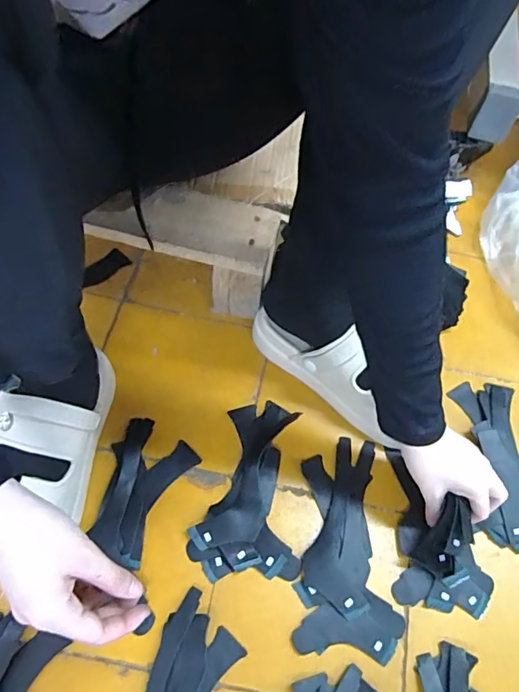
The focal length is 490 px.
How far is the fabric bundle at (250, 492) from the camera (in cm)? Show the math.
Endpoints: (268, 402), (269, 578)
True span ≈ 19.5 cm
Span in pixels = √((269 − 268)² + (578 − 402)²) = 176 px
Distance from the camera = focal length × true span / span in pixels = 490 × 19.5 / 176 = 54.3 cm
